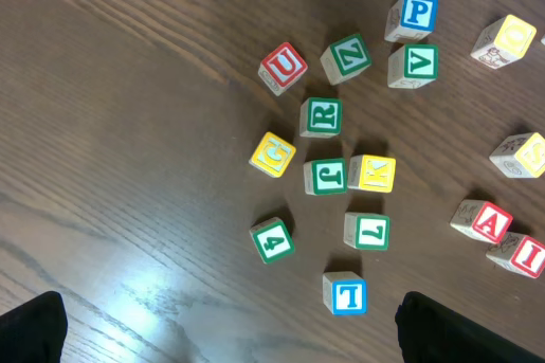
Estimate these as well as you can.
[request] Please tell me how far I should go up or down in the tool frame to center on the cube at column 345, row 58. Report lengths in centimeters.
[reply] 4.5 up
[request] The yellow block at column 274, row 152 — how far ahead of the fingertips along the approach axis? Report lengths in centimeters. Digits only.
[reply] 21.3
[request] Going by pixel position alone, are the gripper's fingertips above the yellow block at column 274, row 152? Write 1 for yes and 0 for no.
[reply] 0
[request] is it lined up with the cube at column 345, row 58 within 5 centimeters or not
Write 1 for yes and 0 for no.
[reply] 0
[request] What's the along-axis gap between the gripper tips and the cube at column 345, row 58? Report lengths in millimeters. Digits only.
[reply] 247
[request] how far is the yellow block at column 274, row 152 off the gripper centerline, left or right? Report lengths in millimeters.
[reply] 40 to the right
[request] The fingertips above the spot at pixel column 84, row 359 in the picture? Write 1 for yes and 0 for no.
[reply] 1
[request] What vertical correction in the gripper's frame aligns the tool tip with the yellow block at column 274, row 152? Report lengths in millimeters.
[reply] 30 down
